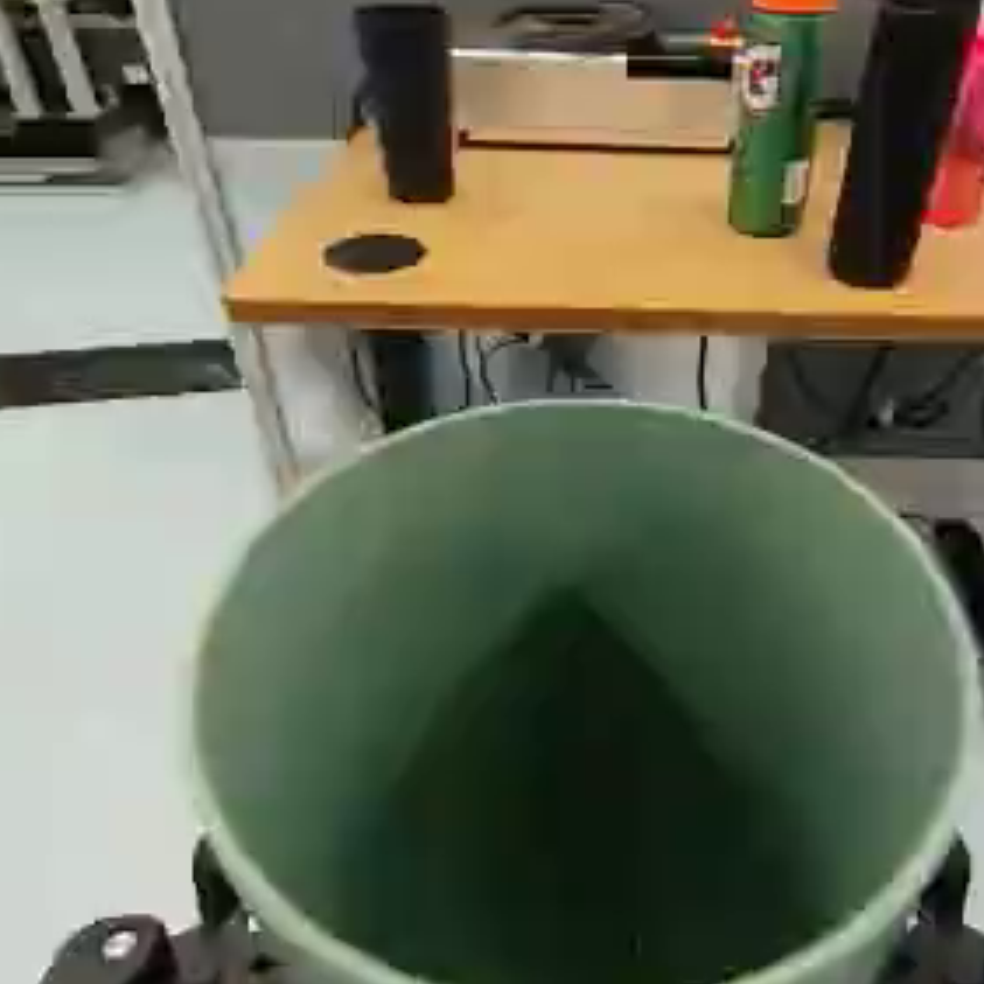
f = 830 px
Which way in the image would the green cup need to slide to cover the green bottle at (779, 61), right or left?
Right.
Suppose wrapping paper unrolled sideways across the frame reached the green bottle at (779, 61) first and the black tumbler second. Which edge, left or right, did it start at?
Right.
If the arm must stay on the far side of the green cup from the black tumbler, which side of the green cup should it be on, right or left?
Right.
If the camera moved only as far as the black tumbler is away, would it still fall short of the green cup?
No.
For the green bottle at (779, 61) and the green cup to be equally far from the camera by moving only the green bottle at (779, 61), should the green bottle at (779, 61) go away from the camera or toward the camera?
Toward the camera.
